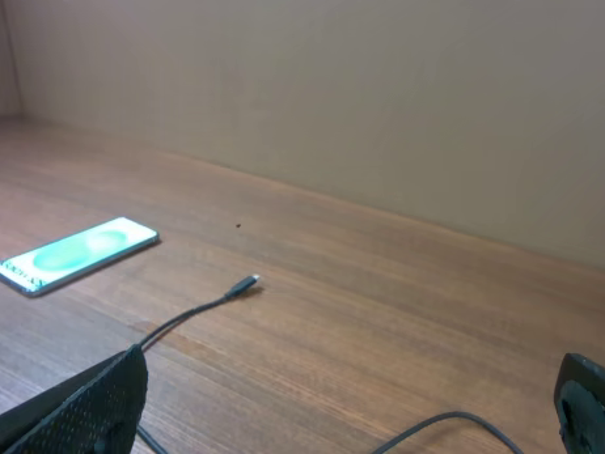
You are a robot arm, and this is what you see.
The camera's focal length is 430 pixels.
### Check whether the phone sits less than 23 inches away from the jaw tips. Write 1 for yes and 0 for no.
1

